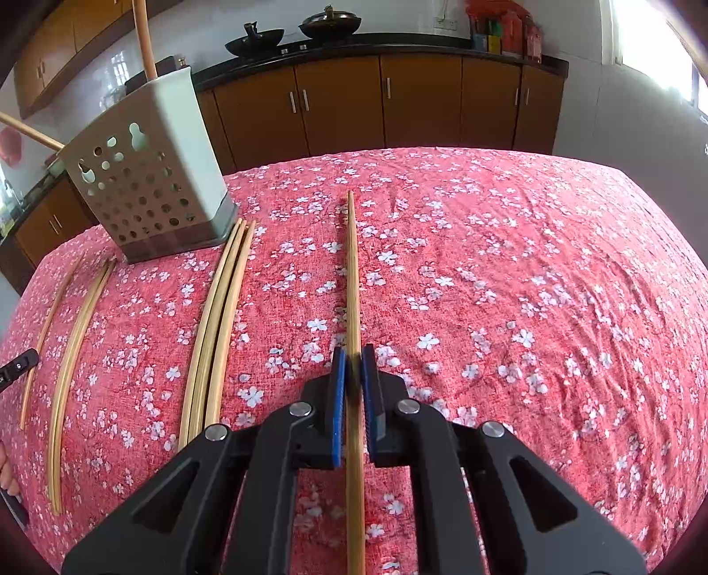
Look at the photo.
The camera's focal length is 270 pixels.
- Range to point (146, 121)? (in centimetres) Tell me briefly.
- It's 11.2 centimeters away.
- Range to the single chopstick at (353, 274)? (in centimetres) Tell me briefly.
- It's 16.1 centimeters away.
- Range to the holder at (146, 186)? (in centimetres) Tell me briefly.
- It's 15.1 centimeters away.
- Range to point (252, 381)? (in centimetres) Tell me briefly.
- It's 12.6 centimeters away.
